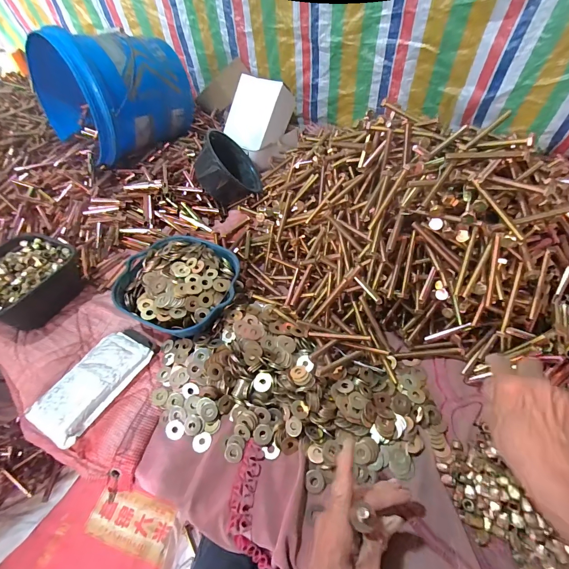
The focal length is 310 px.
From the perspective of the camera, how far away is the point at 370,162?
51.3cm

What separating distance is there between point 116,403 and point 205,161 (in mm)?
494

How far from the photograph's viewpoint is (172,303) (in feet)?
1.59

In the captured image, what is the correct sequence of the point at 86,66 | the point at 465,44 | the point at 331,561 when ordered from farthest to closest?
the point at 465,44 > the point at 86,66 > the point at 331,561

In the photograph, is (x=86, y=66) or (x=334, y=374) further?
(x=86, y=66)

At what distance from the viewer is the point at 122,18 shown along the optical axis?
100.3 centimetres

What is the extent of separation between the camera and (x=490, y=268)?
0.42m

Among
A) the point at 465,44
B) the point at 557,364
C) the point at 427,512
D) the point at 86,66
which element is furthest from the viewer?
the point at 465,44

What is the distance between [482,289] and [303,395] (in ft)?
0.94

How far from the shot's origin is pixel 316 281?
23.41 inches

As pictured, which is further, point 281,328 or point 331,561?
point 281,328

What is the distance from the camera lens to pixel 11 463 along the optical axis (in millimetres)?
795

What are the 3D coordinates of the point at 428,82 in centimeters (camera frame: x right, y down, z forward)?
(37.4, -52.3, 80.8)

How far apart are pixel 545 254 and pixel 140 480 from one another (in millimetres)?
638

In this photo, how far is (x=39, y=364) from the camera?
0.50m

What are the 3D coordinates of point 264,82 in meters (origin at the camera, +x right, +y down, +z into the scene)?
(-0.049, -0.488, 0.754)

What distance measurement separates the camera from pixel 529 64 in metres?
0.67

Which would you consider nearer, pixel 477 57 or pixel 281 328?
pixel 281 328

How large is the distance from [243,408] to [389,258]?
31.6 cm

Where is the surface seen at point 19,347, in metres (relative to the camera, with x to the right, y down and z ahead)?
(-0.443, 0.104, 0.521)

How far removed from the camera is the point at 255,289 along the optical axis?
58.9 cm

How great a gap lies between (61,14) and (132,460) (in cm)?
146.1

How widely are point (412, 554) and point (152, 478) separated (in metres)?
0.33
